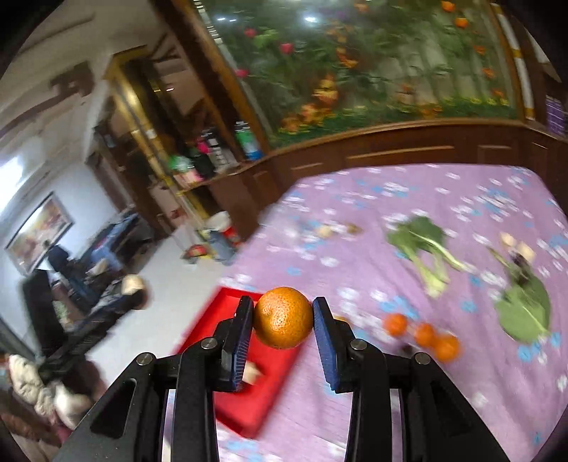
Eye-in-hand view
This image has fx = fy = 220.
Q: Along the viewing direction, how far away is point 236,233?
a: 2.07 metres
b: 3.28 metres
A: a
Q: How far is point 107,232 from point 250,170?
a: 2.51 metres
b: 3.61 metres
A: b
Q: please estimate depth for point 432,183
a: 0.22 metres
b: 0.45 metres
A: b
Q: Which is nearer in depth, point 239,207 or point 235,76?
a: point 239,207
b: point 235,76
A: b
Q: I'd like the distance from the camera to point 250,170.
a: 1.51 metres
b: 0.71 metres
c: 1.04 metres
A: a
